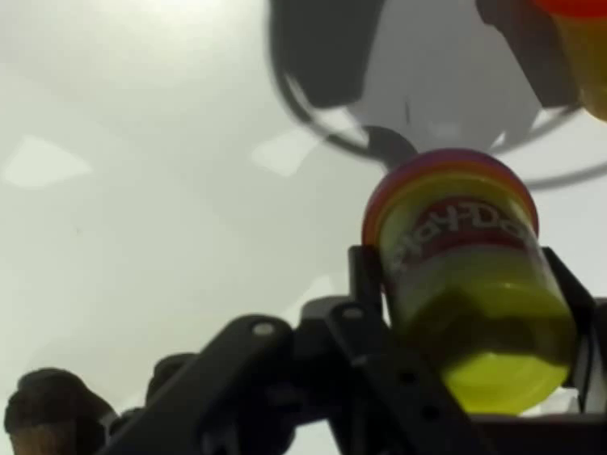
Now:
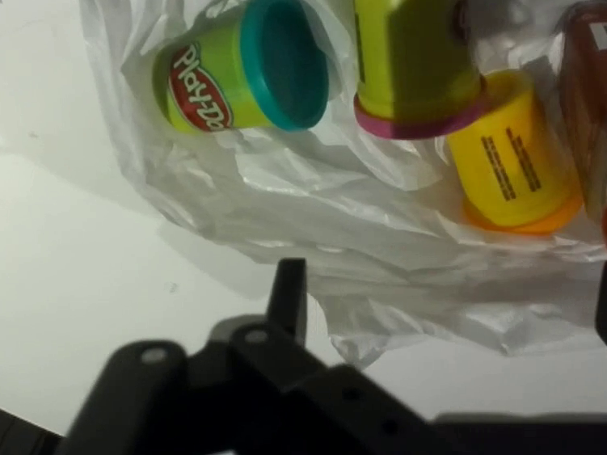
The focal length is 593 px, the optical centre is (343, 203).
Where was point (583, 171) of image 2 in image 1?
out of view
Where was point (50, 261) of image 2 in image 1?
out of view
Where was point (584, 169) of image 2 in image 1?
out of view
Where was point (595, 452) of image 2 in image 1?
on the gripper
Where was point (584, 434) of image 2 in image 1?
on the gripper
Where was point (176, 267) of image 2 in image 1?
out of view
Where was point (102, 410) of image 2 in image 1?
on the gripper
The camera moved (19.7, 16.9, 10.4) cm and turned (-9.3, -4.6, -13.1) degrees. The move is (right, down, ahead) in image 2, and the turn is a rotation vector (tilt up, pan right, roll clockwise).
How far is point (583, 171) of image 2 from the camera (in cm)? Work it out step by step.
In image 1: out of view, so can't triangulate
Estimated depth ≈ 19.0 cm
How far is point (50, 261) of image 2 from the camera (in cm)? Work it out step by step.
In image 1: out of view, so can't triangulate
Estimated depth ≈ 38.5 cm
